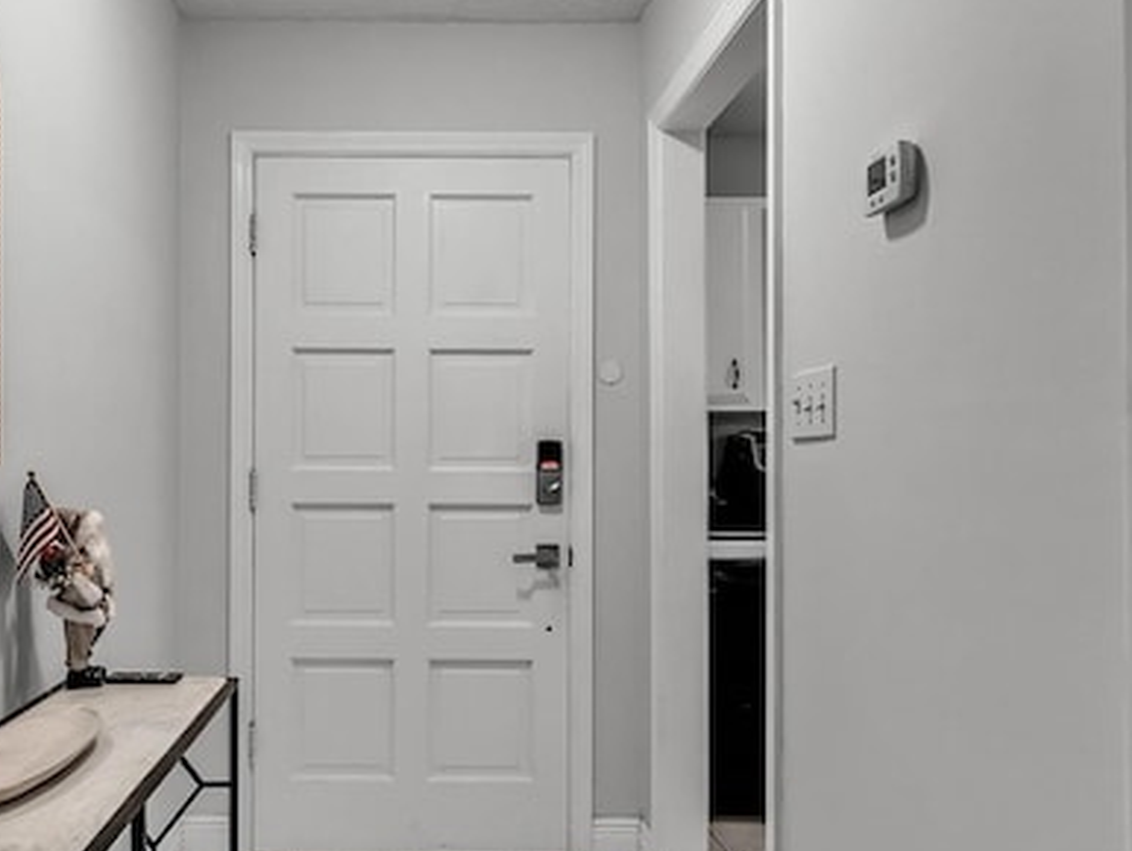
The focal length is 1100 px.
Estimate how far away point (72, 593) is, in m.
1.92
